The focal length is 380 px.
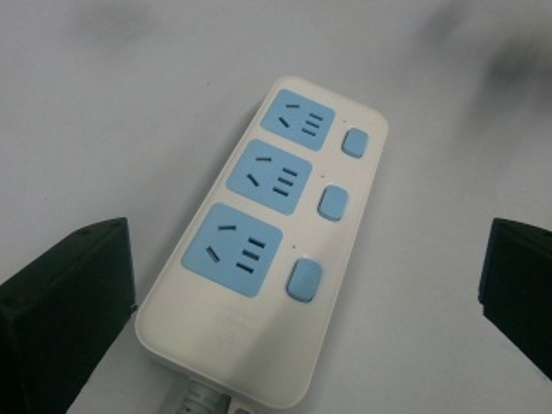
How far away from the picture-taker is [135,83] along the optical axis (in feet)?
0.768

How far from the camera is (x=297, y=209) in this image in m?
0.176

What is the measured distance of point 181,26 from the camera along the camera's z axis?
26.9cm

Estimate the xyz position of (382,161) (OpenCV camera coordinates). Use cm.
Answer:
(6.8, -2.9, 24.0)

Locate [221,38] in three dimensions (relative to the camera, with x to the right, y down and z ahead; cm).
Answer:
(-3.9, -12.1, 26.9)

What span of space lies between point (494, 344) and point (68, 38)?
311mm

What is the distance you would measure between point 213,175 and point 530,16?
366 millimetres

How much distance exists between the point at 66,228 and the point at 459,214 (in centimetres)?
22.0

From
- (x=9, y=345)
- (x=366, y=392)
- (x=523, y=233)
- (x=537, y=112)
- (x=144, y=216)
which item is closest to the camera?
(x=9, y=345)

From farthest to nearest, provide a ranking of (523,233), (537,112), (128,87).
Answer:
(537,112) > (128,87) > (523,233)

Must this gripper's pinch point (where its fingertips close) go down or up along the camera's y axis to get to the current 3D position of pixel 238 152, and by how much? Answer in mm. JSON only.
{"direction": "up", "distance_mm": 35}

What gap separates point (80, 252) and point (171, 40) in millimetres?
228

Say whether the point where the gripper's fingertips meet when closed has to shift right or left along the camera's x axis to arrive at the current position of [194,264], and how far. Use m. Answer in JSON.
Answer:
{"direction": "left", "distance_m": 0.042}

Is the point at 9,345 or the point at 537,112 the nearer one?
the point at 9,345

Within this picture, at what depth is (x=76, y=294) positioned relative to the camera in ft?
0.225

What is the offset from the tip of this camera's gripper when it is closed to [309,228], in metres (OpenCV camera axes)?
(0.007, 0.002, 0.058)

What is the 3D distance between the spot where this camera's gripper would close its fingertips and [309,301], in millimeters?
52

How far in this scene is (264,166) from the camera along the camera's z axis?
0.184m

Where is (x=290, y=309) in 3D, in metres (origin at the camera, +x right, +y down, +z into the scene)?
(0.006, 0.042, 0.152)

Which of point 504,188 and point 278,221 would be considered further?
point 504,188

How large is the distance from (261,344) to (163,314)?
0.039 metres

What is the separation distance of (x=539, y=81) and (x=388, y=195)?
20.3 cm

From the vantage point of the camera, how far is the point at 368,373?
173 mm

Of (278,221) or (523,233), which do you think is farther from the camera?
(278,221)

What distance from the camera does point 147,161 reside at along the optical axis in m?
0.208

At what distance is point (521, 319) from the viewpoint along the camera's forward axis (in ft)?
0.257

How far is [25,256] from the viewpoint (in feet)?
0.563
